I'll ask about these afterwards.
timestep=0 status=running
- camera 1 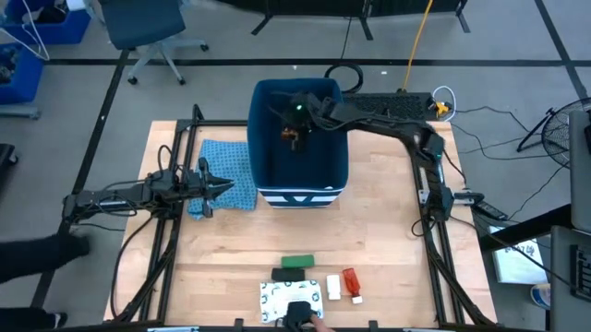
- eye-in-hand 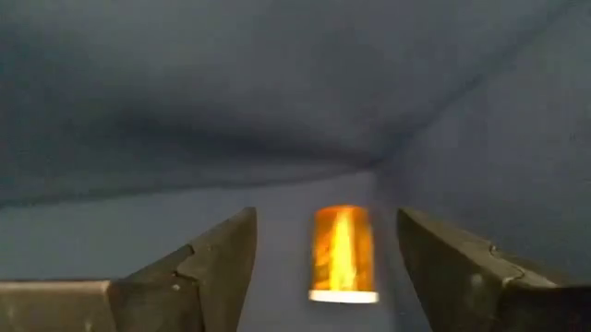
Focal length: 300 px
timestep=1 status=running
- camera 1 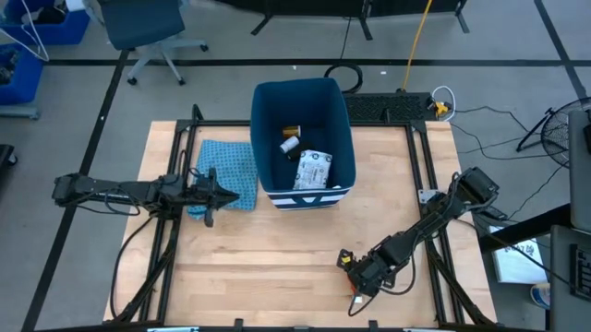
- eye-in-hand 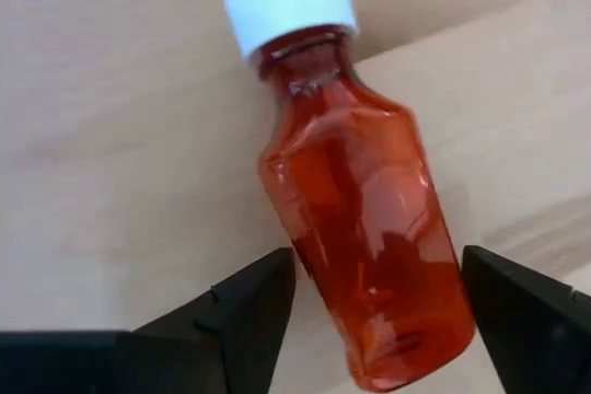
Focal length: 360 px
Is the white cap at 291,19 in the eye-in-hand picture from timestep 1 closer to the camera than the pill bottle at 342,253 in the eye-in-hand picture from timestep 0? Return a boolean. true
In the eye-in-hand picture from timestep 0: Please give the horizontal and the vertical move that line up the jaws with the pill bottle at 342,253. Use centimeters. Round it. right: 2 and down: 9
